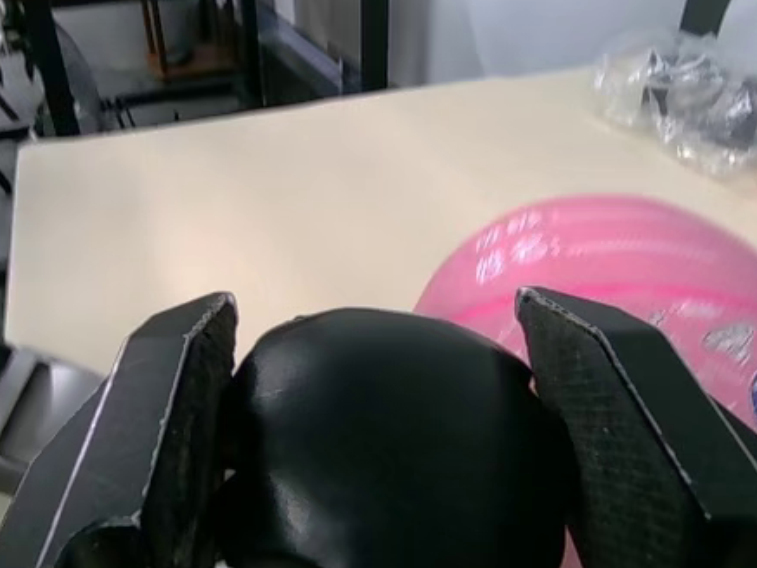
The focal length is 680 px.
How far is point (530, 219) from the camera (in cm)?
29.0
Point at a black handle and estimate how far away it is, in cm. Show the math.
Location: (388, 466)
Endpoints: (236, 473), (575, 489)
Size in pixels = sqrt((575 - 236)**2 + (489 - 473)**2) = 339 px
Real size ~ 3.9 cm
Depth = focal length * real size / size in pixels = 680 * 3.9 / 339 = 7.8 cm
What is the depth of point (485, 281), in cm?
27.7
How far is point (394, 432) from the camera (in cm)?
7.5
